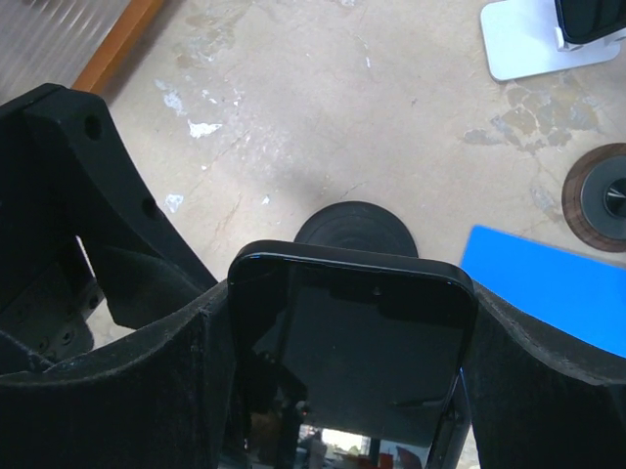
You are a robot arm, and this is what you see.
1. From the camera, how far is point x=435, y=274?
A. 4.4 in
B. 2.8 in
A.
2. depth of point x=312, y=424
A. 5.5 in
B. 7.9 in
A.
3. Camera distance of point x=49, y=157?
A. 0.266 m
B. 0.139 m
B.
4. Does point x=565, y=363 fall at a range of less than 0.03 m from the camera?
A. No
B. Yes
A.
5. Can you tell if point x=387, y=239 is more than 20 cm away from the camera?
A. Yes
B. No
A.
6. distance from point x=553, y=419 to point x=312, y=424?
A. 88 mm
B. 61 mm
A.
